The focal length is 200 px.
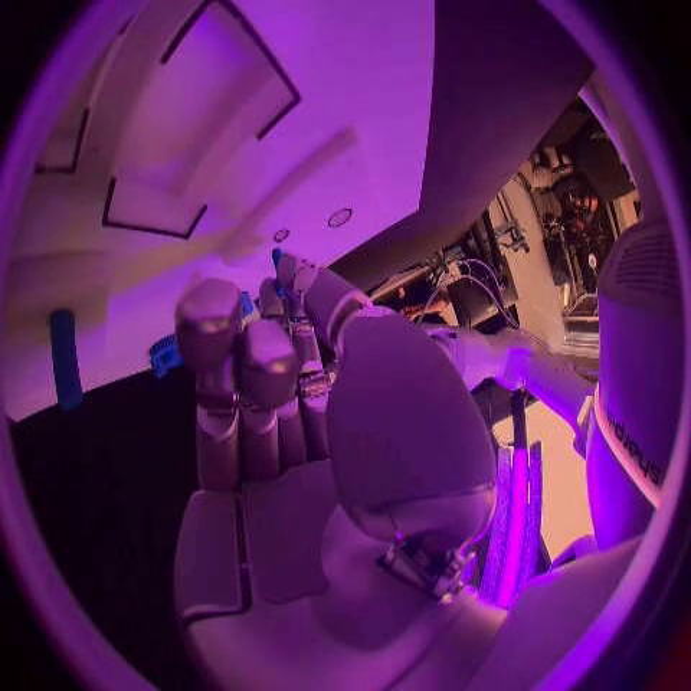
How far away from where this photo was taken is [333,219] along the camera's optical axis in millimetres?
149

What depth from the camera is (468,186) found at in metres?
0.198

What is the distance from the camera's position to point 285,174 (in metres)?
0.086

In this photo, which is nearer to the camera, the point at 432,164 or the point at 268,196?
the point at 268,196

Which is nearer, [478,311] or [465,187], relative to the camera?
[465,187]

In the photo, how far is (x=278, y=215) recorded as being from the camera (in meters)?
0.111

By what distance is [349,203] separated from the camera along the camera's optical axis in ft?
0.464

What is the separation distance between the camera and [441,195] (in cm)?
19.8

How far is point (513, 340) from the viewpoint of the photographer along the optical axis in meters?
0.380

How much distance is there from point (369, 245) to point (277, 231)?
168 millimetres

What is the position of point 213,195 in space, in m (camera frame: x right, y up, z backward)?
(-0.061, 0.057, -0.071)

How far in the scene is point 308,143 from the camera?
2.98 inches

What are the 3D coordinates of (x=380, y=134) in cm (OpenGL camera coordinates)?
(2.3, 10.0, -8.8)

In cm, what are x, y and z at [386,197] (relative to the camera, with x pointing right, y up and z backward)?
(4.2, 11.0, -16.0)

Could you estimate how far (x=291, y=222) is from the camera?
0.415ft

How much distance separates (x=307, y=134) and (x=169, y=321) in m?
0.176

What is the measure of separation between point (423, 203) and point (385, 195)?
0.087 metres

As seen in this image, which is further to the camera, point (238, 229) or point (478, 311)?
point (478, 311)

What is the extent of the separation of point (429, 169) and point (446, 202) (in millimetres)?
118

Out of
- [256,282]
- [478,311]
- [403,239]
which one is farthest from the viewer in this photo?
[478,311]

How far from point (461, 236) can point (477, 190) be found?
338 mm

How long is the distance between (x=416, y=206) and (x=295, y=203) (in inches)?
6.48

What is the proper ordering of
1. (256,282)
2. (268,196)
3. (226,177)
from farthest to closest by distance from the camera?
(256,282) > (268,196) > (226,177)
